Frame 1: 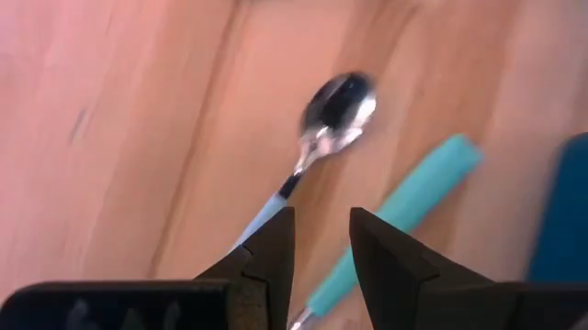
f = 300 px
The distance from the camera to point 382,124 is 6.0 in.
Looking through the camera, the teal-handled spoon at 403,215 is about 5.8 in away.
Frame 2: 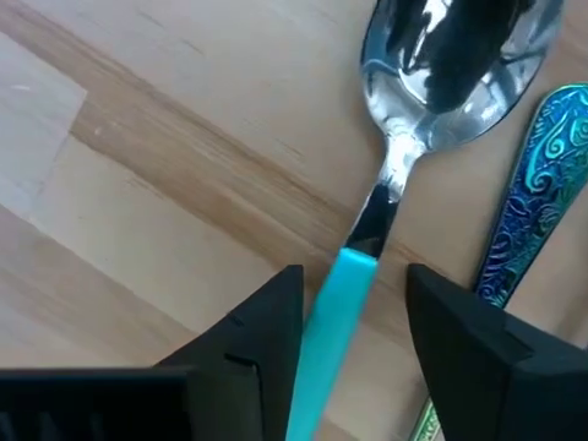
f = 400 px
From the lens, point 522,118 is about 3.6 in away.
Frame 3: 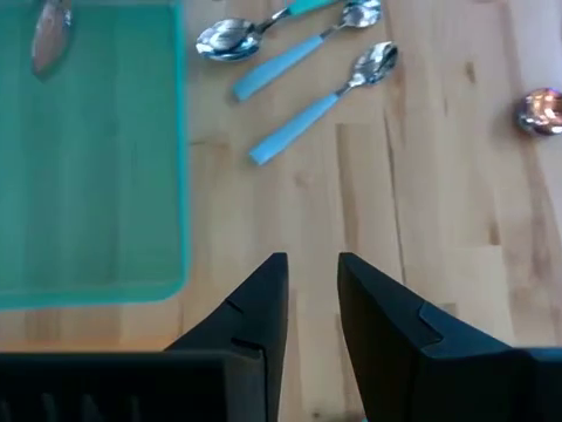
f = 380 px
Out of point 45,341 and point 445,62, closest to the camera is point 45,341.
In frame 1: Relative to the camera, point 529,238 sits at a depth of 6.2 in.
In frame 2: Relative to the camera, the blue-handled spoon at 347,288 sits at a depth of 4.0 in.
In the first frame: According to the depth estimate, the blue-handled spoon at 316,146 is 5.9 in from the camera.
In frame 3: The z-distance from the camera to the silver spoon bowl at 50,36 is 12.2 in.
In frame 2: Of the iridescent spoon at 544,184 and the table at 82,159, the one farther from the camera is the table.
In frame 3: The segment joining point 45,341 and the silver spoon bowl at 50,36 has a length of 9.4 in.
